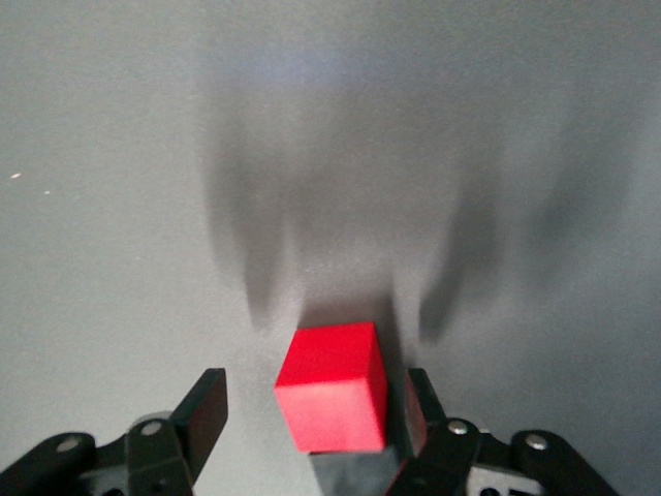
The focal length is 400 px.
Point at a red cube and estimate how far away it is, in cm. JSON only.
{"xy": [332, 384], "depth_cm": 13.6}
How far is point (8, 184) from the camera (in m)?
0.16
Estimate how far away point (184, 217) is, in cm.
15.9
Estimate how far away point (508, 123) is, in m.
0.14
